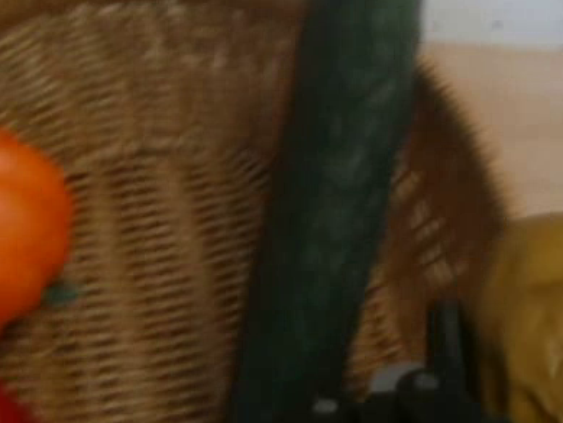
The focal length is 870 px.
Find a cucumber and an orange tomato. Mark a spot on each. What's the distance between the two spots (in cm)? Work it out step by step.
Cucumber: pixel (350, 106), depth: about 26.8 cm
Orange tomato: pixel (10, 204), depth: about 28.1 cm
Gap across the image: about 11.3 cm
Depth gap = 28.1 - 26.8 = 1.3 cm
Distance = sqrt(gap across the image^2 + depth gap^2) = sqrt(11.3^2 + 1.3^2) = 11.4 cm
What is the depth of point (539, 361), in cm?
15.3
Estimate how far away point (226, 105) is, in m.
0.357
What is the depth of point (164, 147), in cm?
35.3
